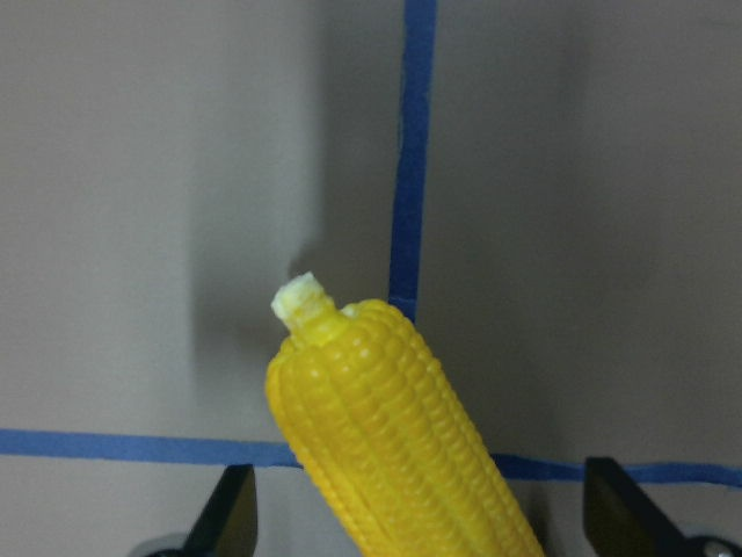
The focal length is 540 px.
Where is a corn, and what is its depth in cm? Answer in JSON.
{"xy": [366, 411], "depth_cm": 14.2}
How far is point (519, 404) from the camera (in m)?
0.19
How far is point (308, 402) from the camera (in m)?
0.14
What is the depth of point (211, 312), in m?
0.19
